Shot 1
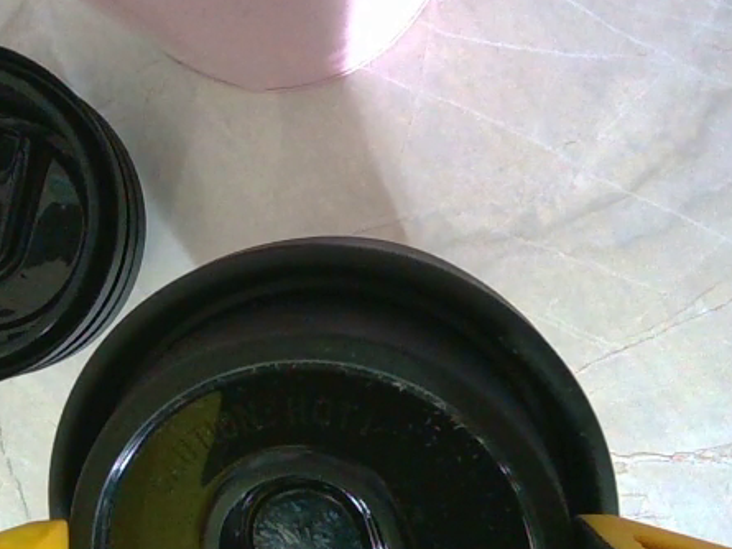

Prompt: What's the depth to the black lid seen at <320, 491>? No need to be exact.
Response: 9 cm

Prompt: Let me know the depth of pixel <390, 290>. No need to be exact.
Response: 9 cm

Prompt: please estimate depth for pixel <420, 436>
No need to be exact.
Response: 8 cm

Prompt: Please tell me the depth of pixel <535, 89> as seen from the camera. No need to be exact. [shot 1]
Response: 20 cm

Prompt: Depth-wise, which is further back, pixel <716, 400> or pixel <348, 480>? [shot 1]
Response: pixel <716, 400>

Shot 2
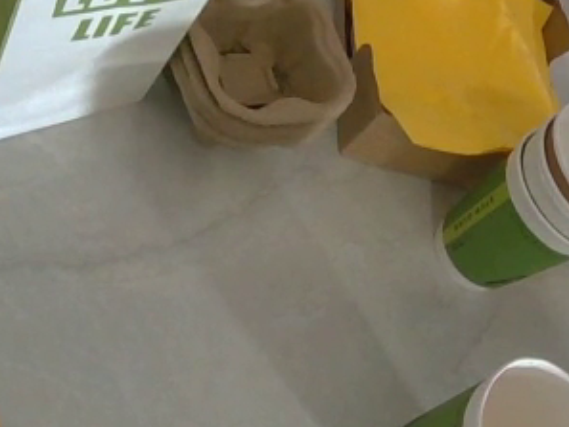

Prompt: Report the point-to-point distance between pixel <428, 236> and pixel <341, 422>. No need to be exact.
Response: 16 cm

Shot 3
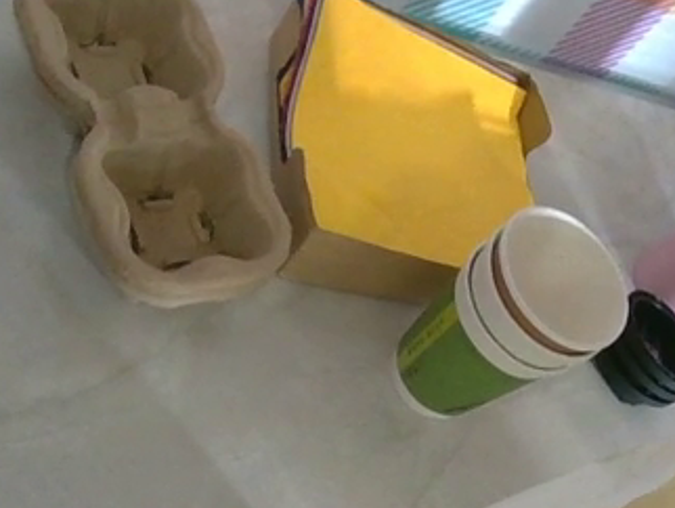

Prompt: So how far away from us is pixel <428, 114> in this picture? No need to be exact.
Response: 61 cm

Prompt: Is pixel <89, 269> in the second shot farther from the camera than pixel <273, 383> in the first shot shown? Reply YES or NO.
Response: YES

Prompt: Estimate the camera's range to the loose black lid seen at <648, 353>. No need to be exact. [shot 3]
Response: 59 cm

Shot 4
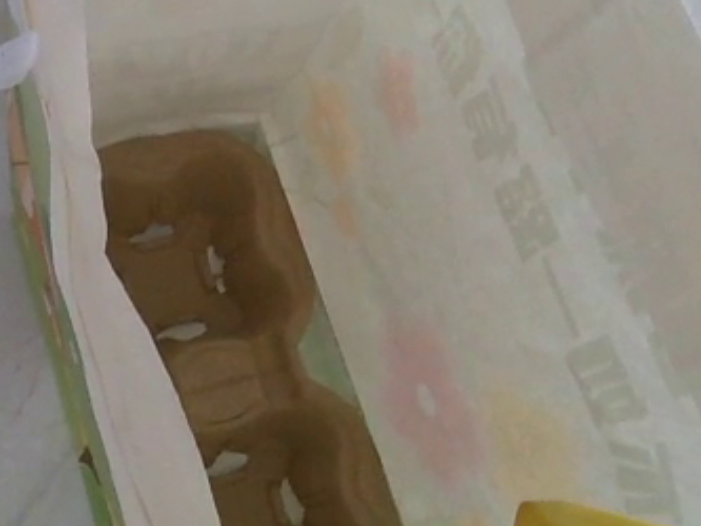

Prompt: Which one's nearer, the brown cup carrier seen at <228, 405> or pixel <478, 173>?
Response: pixel <478, 173>

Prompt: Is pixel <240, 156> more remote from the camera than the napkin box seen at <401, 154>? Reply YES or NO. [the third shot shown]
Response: NO

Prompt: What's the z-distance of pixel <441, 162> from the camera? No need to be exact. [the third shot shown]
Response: 59 cm

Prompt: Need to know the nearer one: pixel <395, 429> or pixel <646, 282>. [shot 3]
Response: pixel <395, 429>

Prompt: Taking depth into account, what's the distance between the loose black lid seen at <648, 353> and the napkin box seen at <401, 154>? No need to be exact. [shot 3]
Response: 23 cm

